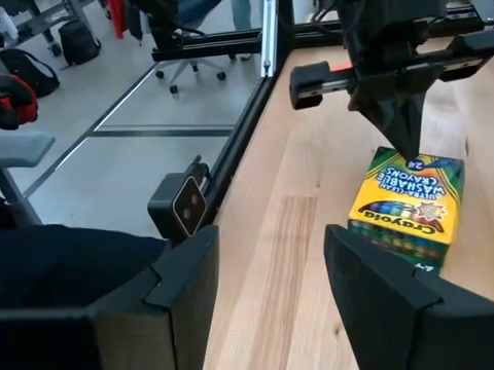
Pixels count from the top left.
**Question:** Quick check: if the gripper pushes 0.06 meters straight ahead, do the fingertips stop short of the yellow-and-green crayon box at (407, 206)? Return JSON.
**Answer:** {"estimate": true}

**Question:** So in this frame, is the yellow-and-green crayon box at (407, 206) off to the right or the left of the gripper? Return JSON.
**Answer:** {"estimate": "right"}

